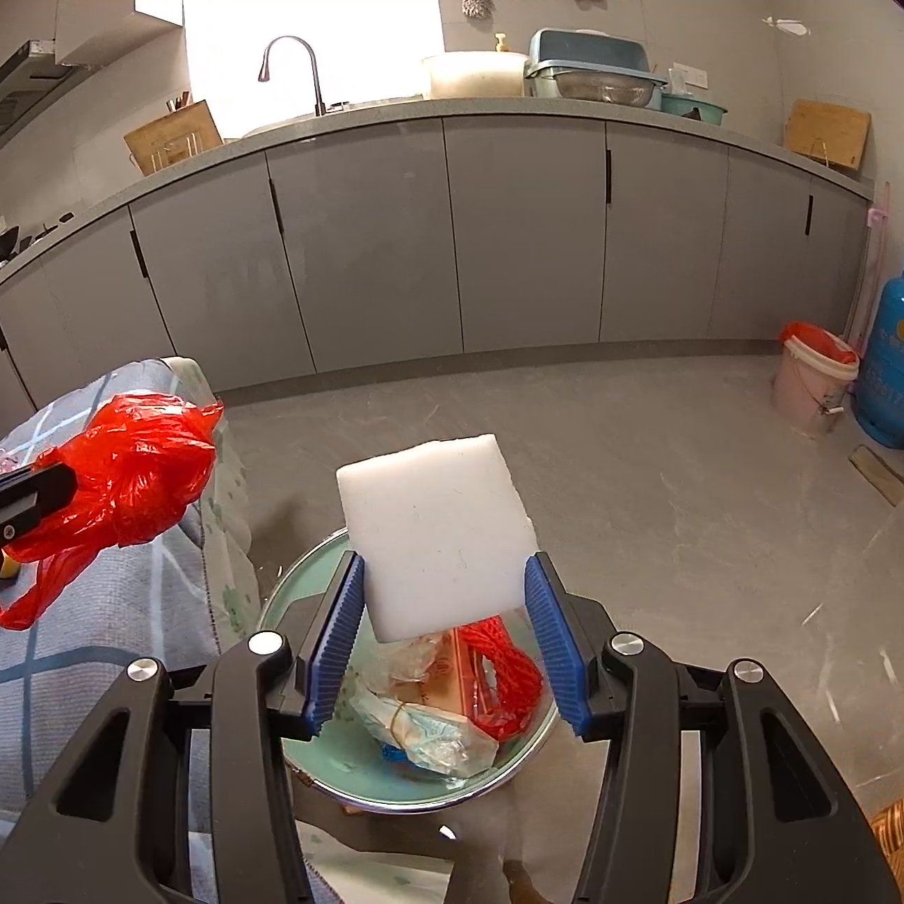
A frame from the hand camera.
lens-to-white foam block seen at (434, 516) distance (cm) ... 13
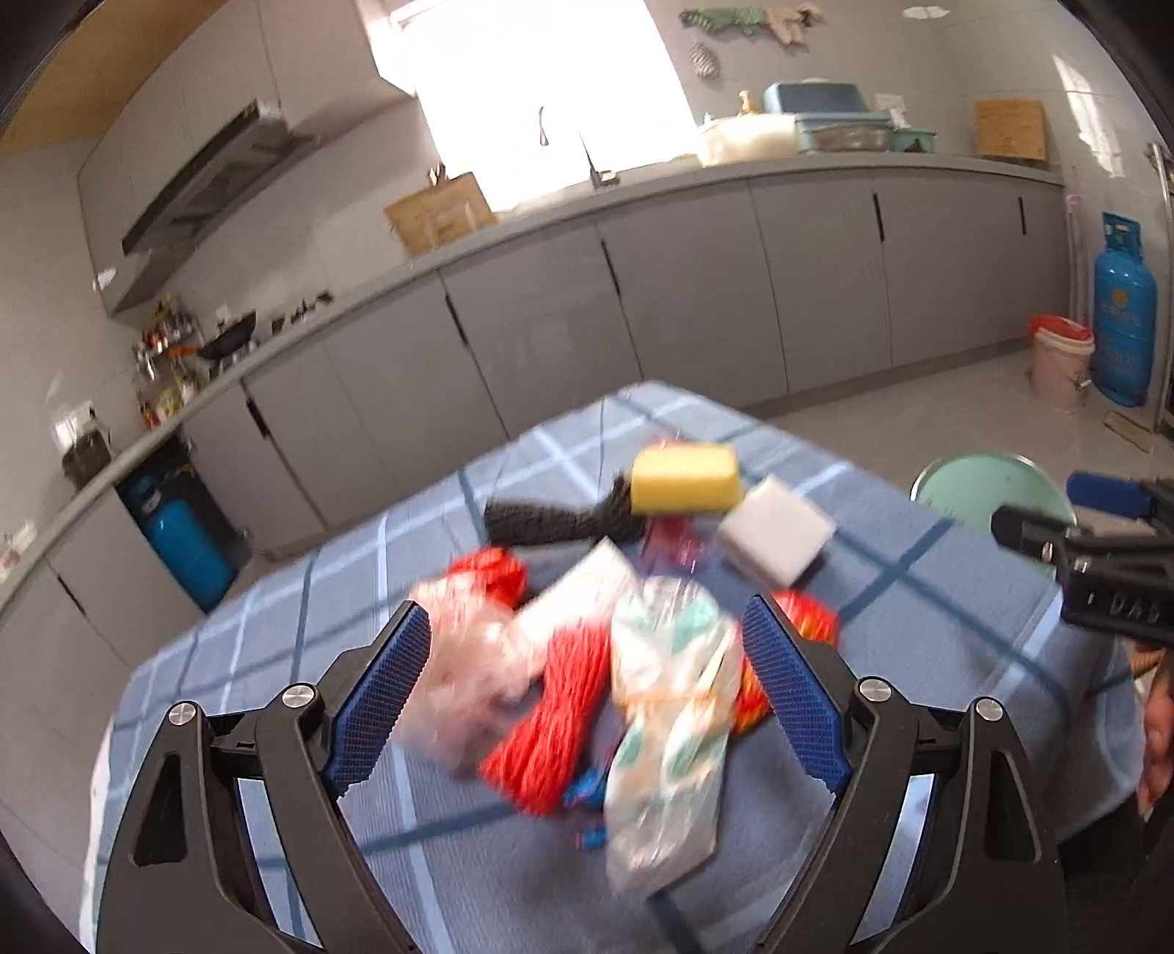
lens-to-plastic bag seen at (454, 717) distance (cm) ... 19
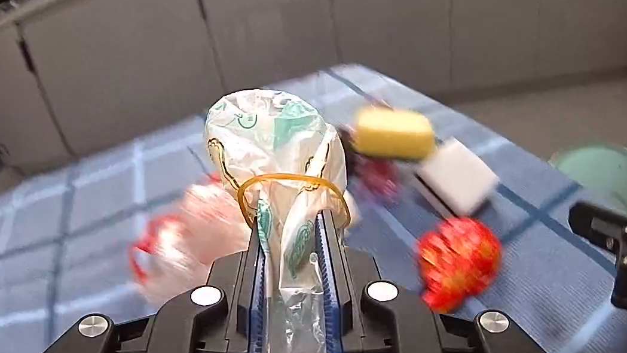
lens-to-plastic bag seen at (269, 143) distance (cm) ... 15
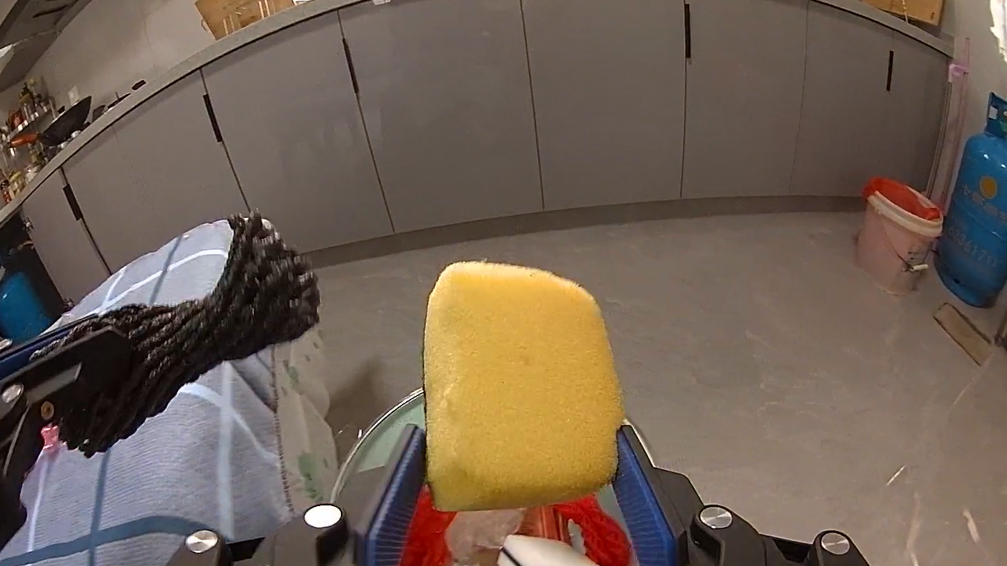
lens-to-yellow sponge seen at (522, 394) distance (cm) ... 11
